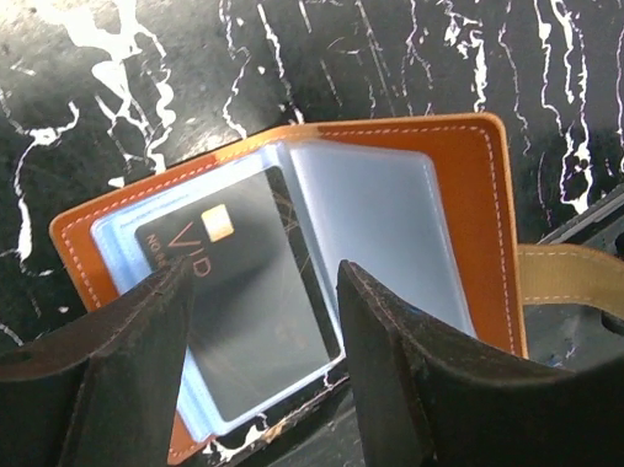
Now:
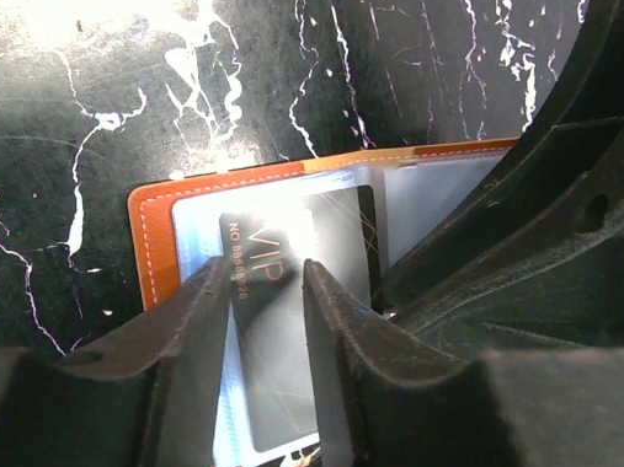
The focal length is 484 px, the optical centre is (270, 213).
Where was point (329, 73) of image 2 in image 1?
[261, 70]
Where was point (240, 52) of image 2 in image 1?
[168, 59]
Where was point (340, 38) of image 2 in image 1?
[270, 35]
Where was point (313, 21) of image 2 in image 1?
[240, 21]
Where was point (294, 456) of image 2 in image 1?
[257, 425]
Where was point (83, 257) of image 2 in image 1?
[34, 262]
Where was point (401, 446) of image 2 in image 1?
on the gripper
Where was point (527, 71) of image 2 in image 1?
[475, 48]
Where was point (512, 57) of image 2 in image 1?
[458, 35]
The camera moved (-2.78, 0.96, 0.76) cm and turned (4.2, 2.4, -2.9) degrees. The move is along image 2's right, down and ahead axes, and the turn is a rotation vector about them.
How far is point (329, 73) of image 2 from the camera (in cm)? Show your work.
In image 1: (261, 70)
Lens distortion: small
Without the rotation = (261, 70) rotated by (-4.2, -2.4, 2.9) degrees = (247, 107)
Disparity in x = 247 - 329 = -82 px
Pixels from centre = 247 - 270 = -23 px
Depth = (focal length * move right - pixels from centre * move ahead) / disparity = (484 * (-2.78) - (-23) * 0.76) / (-82) = (-1345.52 - (-17.48)) / (-82) = -1328.04 / (-82) = 16.2 cm
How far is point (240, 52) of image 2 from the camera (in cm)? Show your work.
In image 1: (168, 59)
Lens distortion: small
Without the rotation = (168, 59) rotated by (-4.2, -2.4, 2.9) degrees = (156, 91)
Disparity in x = 156 - 240 = -84 px
Pixels from centre = 156 - 270 = -114 px
Depth = (focal length * move right - pixels from centre * move ahead) / disparity = (484 * (-2.78) - (-114) * 0.76) / (-84) = (-1345.52 - (-86.64)) / (-84) = -1258.88 / (-84) = 15.0 cm
